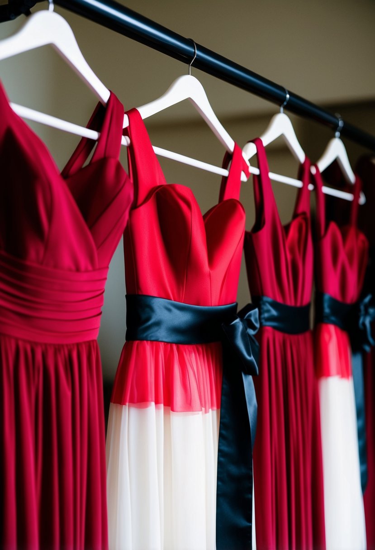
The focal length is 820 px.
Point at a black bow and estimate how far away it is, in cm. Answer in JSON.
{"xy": [244, 338], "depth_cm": 168.5}
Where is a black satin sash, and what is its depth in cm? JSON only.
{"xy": [282, 315], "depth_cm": 188.4}
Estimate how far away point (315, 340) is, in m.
2.044
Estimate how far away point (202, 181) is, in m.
2.322
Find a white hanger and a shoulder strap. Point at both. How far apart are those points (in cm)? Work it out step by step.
White hanger: pixel (203, 108), depth ≈ 177.0 cm
Shoulder strap: pixel (141, 158), depth ≈ 163.0 cm
Difference across the image ≈ 17.9 cm
Depth difference = 177.0 - 163.0 = 14.0 cm
Distance = √(difference across the image² + depth difference²) = √(17.9² + 14.0²) = 22.7 cm
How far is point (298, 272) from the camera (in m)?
1.938
